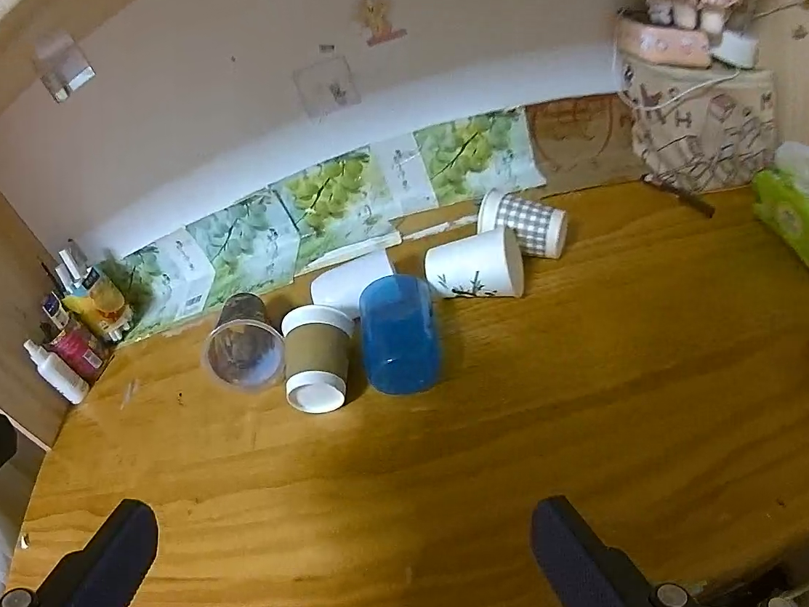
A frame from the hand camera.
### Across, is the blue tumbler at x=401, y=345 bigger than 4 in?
no

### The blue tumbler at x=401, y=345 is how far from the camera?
36.6 cm

